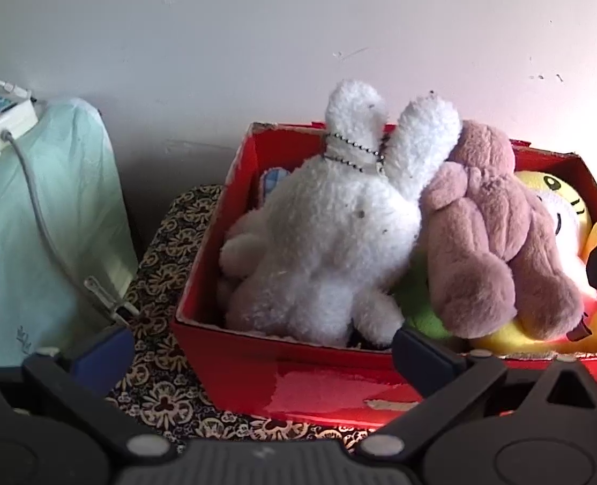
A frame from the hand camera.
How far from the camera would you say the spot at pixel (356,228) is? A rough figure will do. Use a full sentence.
Along the camera's viewing axis, the spot at pixel (356,228) is 19cm out.

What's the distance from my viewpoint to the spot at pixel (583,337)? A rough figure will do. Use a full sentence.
The spot at pixel (583,337) has a depth from the camera of 20cm.

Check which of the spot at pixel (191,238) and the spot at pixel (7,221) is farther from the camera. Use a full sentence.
When the spot at pixel (191,238) and the spot at pixel (7,221) are compared by camera distance, the farther is the spot at pixel (191,238).

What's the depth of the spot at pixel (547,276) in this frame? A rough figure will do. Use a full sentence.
The distance between the camera and the spot at pixel (547,276) comes out to 19cm.

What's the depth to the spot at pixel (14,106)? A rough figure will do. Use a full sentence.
Relative to the camera, the spot at pixel (14,106) sits at a depth of 35cm.

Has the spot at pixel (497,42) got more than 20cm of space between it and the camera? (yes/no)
Yes

